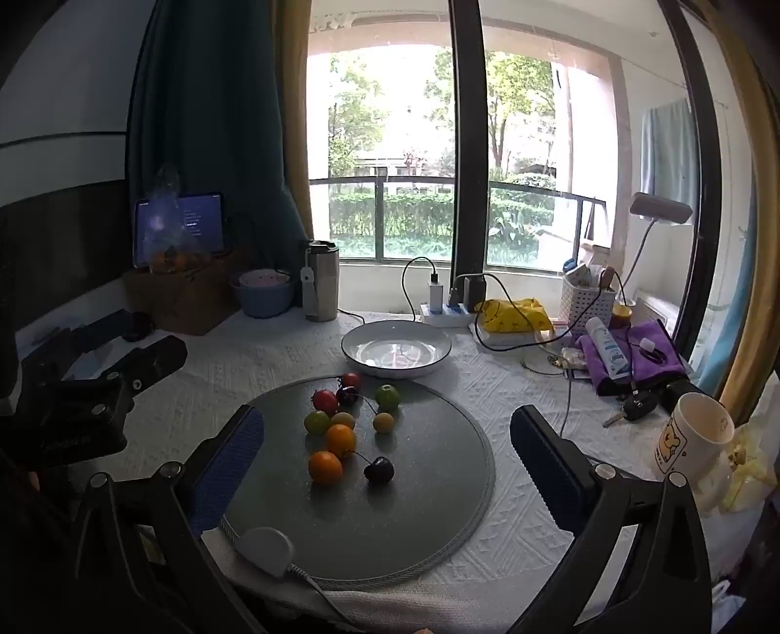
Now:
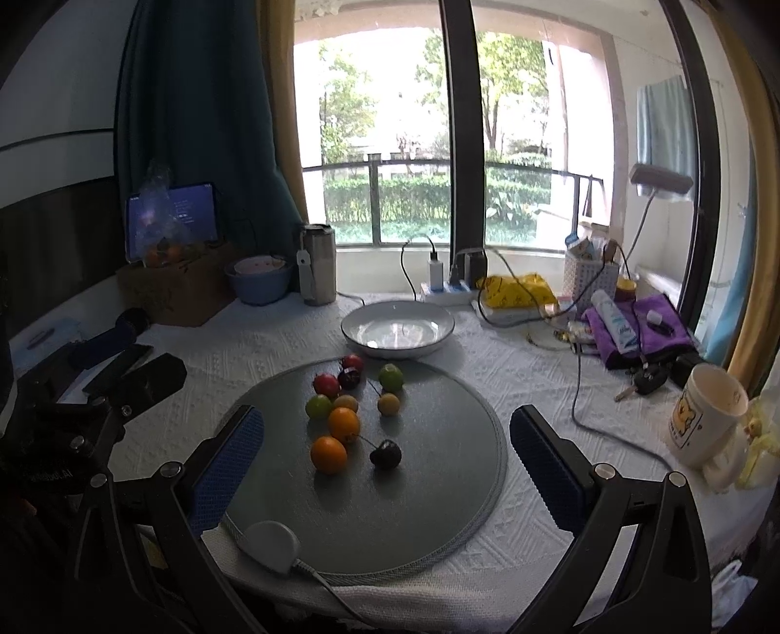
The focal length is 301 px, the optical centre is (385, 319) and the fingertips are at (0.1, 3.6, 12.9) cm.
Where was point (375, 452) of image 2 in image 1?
[369, 467]
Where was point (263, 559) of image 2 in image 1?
[259, 562]
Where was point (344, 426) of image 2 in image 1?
[341, 442]
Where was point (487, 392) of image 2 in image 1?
[479, 414]
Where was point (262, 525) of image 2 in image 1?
[258, 530]
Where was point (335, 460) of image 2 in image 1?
[331, 473]
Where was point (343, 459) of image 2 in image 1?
[339, 473]
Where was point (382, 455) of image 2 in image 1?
[375, 470]
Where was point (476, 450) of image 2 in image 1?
[465, 470]
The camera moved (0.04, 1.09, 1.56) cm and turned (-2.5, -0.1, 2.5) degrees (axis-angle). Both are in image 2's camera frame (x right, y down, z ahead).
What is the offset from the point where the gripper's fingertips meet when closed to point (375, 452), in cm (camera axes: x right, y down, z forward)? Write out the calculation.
Match in image 1: (369, 467)
Lens distortion: small
Without the rotation = (369, 467) rotated by (2.5, 0.1, -2.5) degrees = (376, 452)
Shift in x = 376 - 375 = 1 px, too small to triangulate
Depth by eye: about 25.0 cm
Right of the camera: about -0.9 cm
Down from the camera: about 11.9 cm
From the fingertips = (right, down, depth) - fingertips = (-0.9, 11.9, 25.0) - (0.1, 3.6, 12.9) = (-1.0, 8.3, 12.1) cm
If I closed now, would that point be between the fingertips? no
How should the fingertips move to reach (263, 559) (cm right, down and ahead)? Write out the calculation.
Match in image 1: (259, 562)
Lens distortion: too large to triangulate
Depth by eye: about 15.8 cm
Right of the camera: about -9.3 cm
Down from the camera: about 18.2 cm
From the fingertips = (right, down, depth) - fingertips = (-9.3, 18.2, 15.8) - (0.1, 3.6, 12.9) = (-9.4, 14.6, 2.9) cm
If I closed now, would that point be between the fingertips? no
